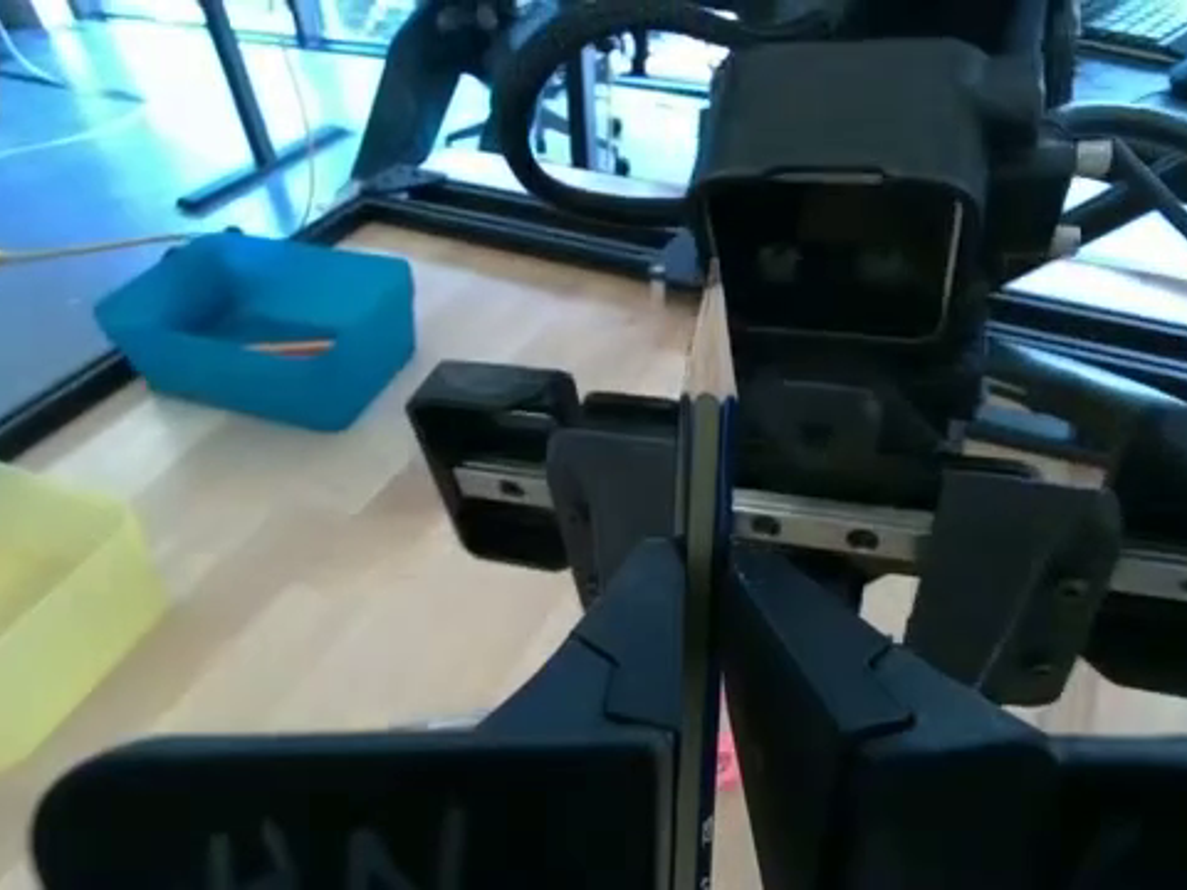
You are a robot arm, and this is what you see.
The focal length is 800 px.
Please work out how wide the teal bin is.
21.3 cm
